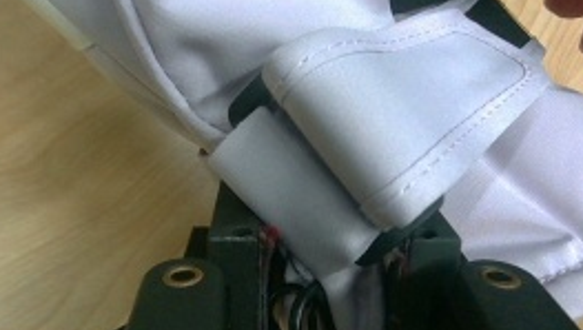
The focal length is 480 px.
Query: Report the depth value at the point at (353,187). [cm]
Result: 7.6 cm
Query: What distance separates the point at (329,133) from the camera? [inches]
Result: 3.0 in
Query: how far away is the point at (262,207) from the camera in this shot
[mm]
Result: 83 mm
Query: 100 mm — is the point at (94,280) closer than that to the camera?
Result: No
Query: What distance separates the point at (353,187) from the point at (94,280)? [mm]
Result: 126 mm
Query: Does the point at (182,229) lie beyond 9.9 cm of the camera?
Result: Yes
